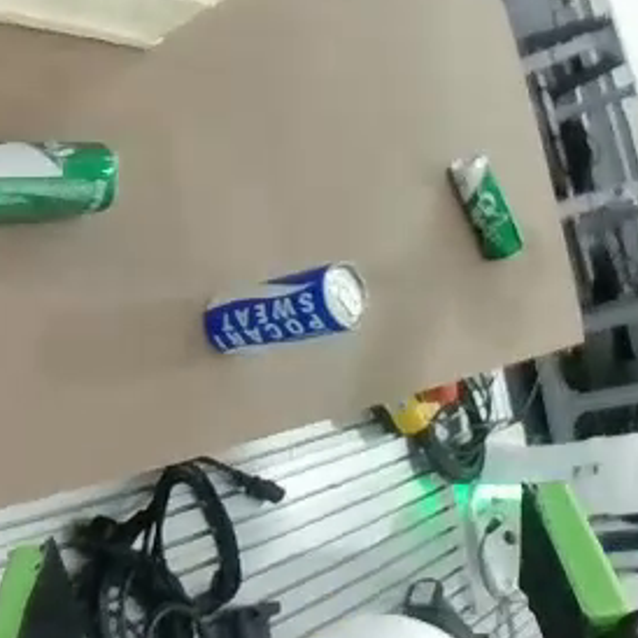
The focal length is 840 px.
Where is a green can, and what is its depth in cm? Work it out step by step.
Location: (478, 189)
Edges: (465, 159), (507, 258)
Size in pixels = √((507 - 465)² + (258 - 159)²) = 108 px
True size ≈ 13.9 cm
Depth = focal length · true size / size in pixels = 840 · 13.9 / 108 = 108.1 cm
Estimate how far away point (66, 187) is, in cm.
55.8
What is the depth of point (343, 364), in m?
0.81
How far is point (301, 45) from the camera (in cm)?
88.1
